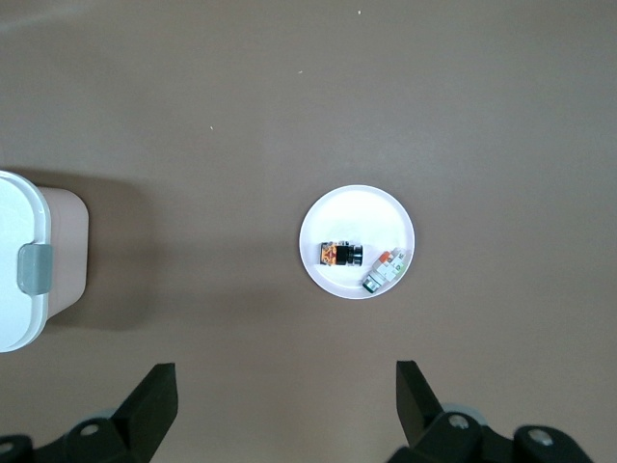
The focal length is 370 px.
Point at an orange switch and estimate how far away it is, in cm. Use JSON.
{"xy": [339, 254], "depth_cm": 59.0}
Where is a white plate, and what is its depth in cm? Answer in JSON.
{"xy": [357, 207], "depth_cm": 60.8}
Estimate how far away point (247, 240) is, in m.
0.620
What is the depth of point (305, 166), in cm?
60.6
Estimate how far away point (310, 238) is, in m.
0.613
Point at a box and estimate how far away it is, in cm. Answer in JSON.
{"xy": [25, 260], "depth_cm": 47.0}
